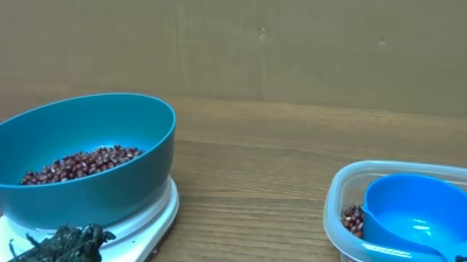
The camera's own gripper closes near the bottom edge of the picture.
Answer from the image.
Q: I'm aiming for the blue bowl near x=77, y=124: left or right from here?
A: Left.
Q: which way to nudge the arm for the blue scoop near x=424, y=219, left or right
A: Right.
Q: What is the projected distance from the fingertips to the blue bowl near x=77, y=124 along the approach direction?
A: 28.9 cm.
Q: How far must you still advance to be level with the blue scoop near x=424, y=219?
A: 18.6 cm.
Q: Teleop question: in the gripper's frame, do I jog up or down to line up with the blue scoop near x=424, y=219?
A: Down.
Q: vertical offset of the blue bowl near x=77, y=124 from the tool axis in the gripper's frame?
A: Down 11.1 cm.
